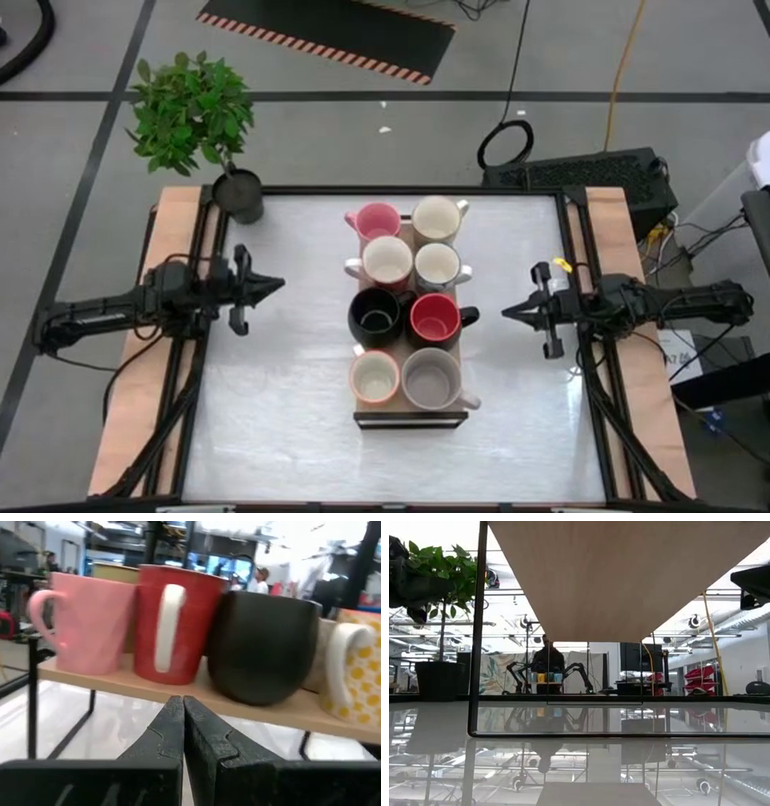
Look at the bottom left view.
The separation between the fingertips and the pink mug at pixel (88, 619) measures 18.4 cm.
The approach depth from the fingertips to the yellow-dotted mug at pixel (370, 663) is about 12.8 cm.
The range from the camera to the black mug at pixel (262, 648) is 23.5 cm.
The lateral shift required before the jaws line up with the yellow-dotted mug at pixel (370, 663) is 18.8 cm right.
